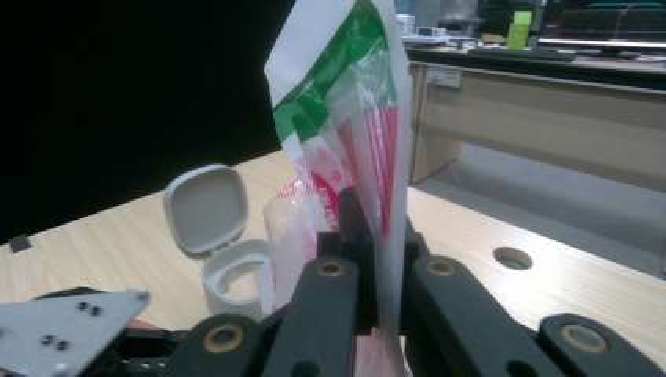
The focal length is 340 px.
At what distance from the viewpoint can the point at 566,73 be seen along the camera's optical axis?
1359 mm

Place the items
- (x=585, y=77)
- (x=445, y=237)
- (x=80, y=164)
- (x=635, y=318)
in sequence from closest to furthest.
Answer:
(x=635, y=318)
(x=445, y=237)
(x=80, y=164)
(x=585, y=77)

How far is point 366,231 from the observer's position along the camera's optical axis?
0.281 ft

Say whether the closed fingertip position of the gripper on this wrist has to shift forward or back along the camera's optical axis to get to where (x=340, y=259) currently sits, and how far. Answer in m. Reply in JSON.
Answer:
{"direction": "back", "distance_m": 0.037}

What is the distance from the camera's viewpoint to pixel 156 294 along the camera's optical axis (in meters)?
0.409

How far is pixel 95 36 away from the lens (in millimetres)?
751

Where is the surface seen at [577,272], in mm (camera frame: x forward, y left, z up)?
(441, -318, -110)

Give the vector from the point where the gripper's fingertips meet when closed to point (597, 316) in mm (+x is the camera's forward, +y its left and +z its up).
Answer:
(265, -287, -136)

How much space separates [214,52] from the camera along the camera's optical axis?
0.936 meters

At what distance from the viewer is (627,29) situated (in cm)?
187.1

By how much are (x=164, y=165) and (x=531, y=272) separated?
89.6 centimetres

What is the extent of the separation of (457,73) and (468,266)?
4.700 ft

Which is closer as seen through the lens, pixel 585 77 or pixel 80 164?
pixel 80 164

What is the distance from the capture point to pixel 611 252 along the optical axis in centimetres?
148.5

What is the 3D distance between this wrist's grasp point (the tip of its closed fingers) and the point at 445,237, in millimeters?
433

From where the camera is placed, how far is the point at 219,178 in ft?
1.010

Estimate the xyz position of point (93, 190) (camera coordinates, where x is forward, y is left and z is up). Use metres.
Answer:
(0.845, 0.596, -0.006)

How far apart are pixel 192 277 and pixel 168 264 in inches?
1.82

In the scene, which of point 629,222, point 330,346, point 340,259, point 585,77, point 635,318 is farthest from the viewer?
point 629,222

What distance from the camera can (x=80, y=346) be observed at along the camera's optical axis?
0.557ft

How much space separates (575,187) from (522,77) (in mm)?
940

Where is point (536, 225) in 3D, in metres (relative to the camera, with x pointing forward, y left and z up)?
(1.658, -0.995, -0.181)

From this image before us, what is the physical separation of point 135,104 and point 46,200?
0.300m

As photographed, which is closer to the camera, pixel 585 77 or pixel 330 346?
pixel 330 346

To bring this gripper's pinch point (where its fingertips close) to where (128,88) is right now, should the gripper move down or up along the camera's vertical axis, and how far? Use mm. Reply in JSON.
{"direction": "up", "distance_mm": 249}

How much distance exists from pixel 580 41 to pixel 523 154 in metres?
0.803

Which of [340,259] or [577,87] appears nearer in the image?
[340,259]
